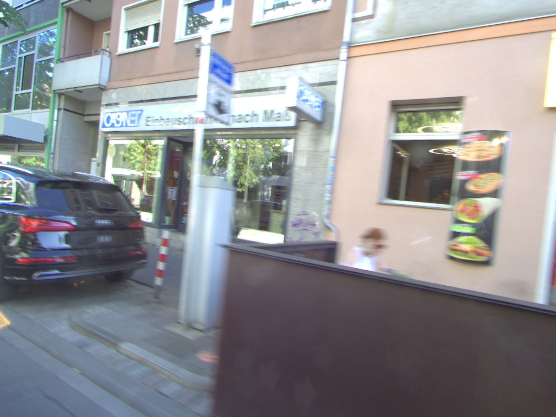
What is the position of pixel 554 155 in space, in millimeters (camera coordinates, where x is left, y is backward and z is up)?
(-3898, -4826, 712)

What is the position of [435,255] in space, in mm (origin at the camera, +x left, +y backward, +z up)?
(-2577, -5565, -749)

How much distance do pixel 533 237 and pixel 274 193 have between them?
24.7 ft

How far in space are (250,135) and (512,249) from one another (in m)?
5.27

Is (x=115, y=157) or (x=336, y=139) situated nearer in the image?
(x=336, y=139)

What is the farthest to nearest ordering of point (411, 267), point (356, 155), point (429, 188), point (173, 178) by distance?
point (173, 178), point (429, 188), point (356, 155), point (411, 267)

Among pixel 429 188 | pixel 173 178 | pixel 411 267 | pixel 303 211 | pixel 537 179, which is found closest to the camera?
pixel 537 179

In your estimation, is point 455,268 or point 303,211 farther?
point 303,211

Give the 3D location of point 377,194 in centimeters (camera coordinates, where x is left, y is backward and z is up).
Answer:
(-179, -611, 25)

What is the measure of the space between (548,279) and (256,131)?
225 inches

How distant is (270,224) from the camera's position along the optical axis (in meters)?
9.66

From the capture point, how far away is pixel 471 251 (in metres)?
5.20

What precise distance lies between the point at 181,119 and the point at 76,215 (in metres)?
4.83

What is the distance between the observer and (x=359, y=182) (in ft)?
20.6

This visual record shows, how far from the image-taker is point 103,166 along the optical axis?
10433mm

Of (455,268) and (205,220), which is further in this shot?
(455,268)

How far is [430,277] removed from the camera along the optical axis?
5575mm

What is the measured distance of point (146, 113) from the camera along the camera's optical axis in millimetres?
9243

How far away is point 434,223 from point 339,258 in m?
2.54

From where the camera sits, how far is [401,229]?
5859 mm

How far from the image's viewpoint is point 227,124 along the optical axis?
13.9ft

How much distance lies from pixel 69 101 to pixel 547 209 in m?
13.6

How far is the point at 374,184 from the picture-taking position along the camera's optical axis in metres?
6.12
